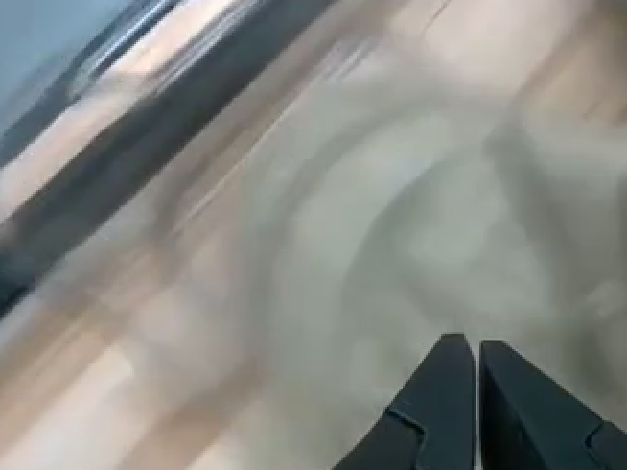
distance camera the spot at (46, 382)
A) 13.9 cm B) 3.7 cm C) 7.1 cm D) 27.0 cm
D
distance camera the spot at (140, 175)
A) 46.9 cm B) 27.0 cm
B
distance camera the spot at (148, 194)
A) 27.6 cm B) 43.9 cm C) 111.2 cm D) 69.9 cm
A
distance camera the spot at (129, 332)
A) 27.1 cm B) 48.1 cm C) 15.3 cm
A
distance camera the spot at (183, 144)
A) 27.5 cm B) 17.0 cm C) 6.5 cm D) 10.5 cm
A
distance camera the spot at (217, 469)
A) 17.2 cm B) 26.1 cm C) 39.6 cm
B
